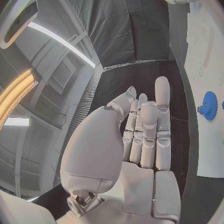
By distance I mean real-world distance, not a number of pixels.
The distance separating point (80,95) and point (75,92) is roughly 0.6 feet.
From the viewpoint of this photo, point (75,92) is 5.4 feet away.
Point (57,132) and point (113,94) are 4.4 feet apart.
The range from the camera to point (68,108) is 4.9 feet.
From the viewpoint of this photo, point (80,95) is 5.2 feet away.
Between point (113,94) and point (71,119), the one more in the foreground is point (113,94).
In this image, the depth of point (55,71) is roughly 4.5 feet.
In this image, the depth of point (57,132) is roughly 4.2 feet.
